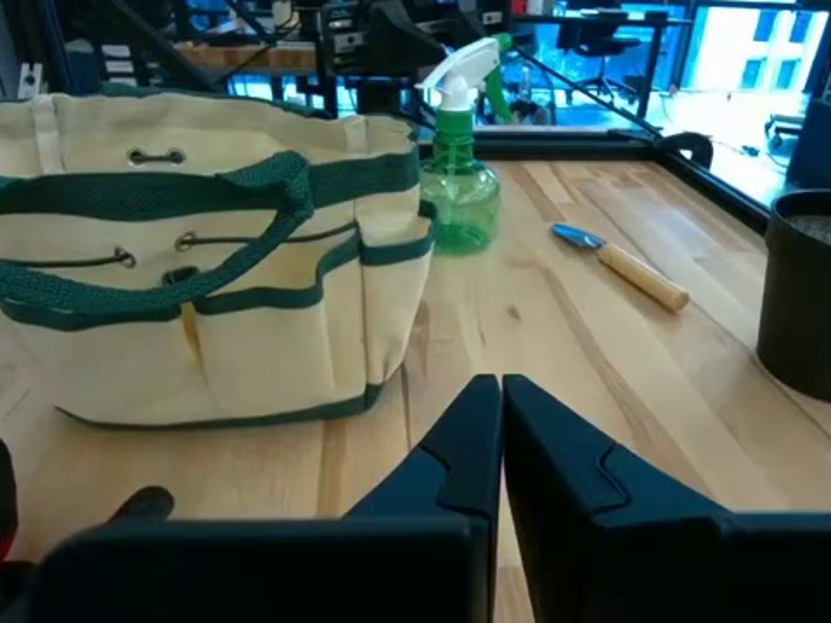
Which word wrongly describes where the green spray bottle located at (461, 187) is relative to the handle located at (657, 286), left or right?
right
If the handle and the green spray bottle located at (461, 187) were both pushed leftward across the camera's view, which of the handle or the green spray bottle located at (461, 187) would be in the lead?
the green spray bottle
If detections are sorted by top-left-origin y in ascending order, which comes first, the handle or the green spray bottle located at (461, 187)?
the green spray bottle
